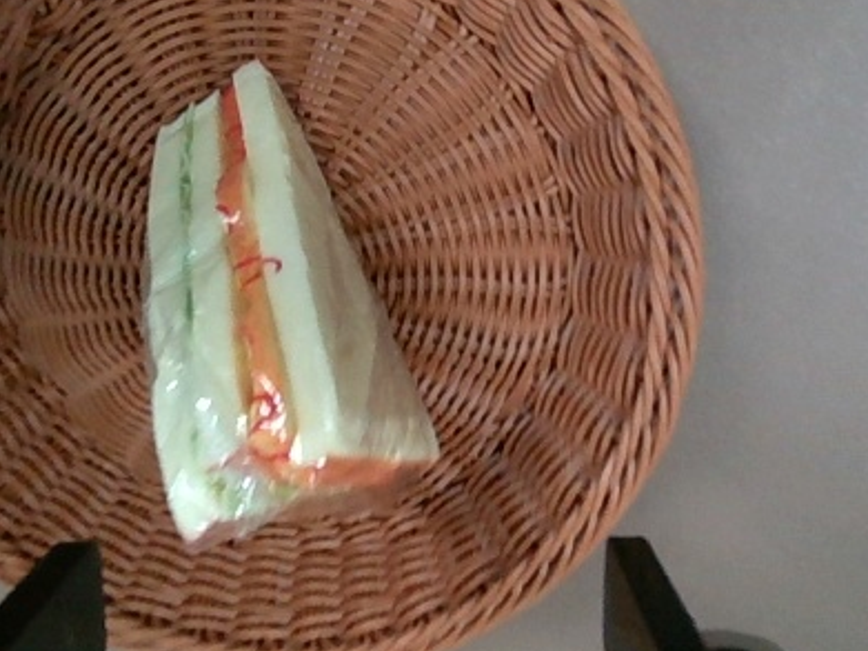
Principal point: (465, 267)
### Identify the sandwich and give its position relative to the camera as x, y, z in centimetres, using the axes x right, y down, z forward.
(-5.1, 1.2, 22.6)

